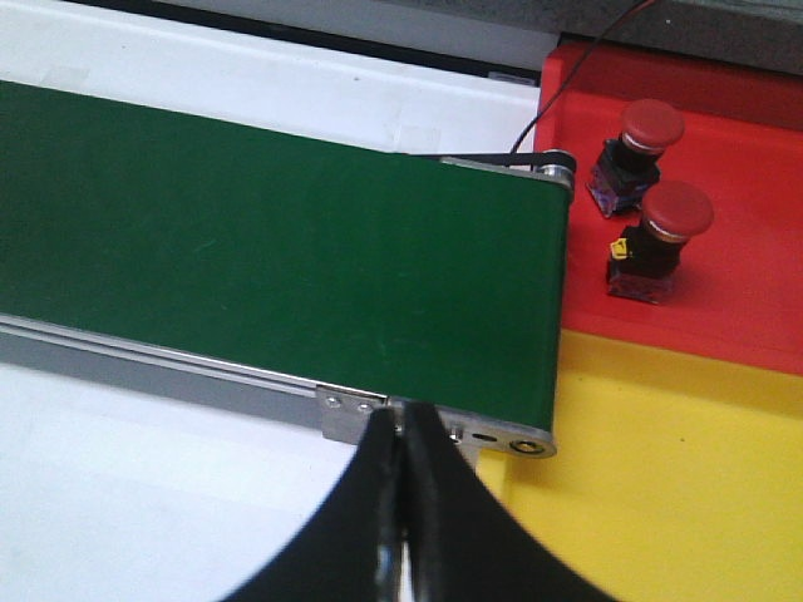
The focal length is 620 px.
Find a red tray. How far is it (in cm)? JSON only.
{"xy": [734, 307], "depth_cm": 39.8}
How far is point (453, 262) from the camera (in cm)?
32.6
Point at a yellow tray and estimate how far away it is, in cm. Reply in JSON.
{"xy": [668, 498], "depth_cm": 33.3}
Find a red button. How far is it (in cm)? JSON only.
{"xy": [650, 122], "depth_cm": 37.6}
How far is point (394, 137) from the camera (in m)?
0.464
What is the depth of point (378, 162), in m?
0.360
